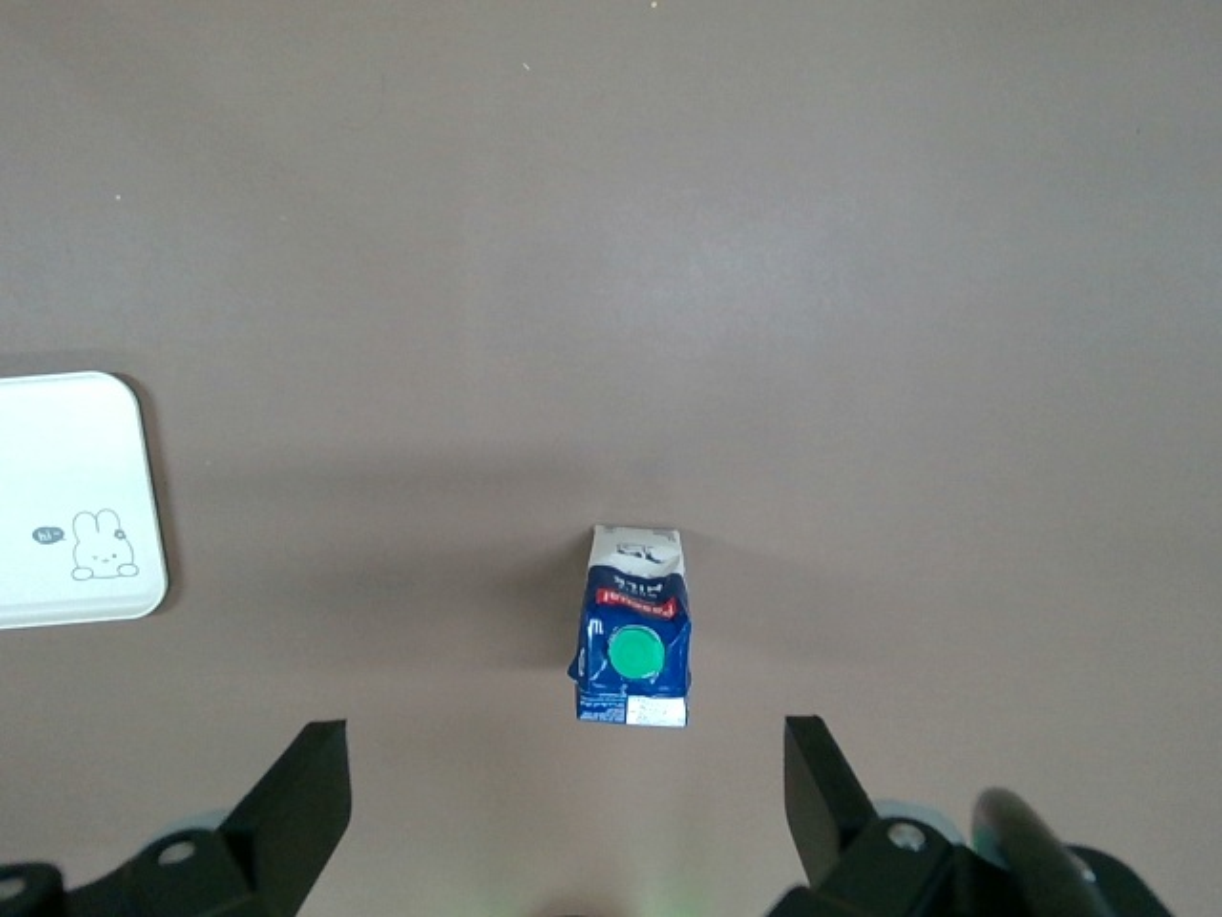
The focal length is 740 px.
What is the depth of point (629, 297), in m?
0.63
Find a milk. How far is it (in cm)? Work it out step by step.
Position in the image: (634, 652)
Endpoints: (581, 623), (690, 629)
Span in pixels = √((690 - 581)² + (629 - 623)²) = 109 px
Actual span ≈ 7.0 cm
Depth = focal length · actual span / span in pixels = 740 · 7.0 / 109 = 47.5 cm
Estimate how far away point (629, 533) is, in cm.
63.2
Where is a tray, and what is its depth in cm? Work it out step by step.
Position in the image: (69, 503)
Endpoints: (84, 371), (84, 623)
Span in pixels = 623 - 371 = 252 px
Actual span ≈ 22.7 cm
Depth = focal length · actual span / span in pixels = 740 · 22.7 / 252 = 66.7 cm
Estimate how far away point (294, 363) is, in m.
0.64
